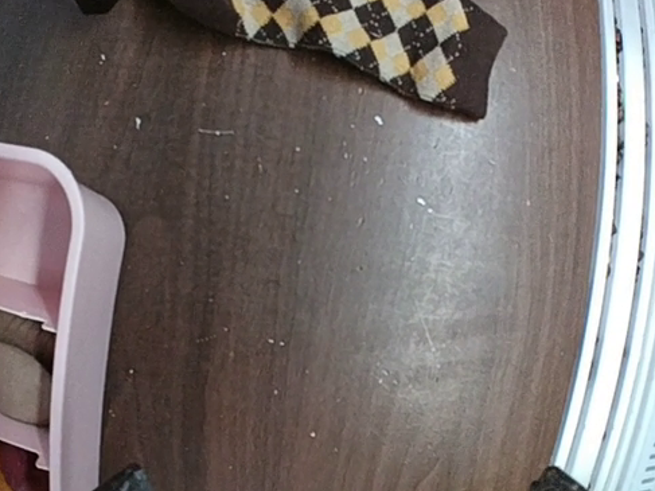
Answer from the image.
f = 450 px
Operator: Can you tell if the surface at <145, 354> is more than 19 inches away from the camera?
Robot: No.
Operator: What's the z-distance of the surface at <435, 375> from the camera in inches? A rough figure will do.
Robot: Roughly 10 inches.
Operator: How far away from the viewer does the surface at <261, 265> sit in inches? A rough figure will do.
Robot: Roughly 9 inches.
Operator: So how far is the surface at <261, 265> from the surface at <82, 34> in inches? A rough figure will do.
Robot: Roughly 7 inches.
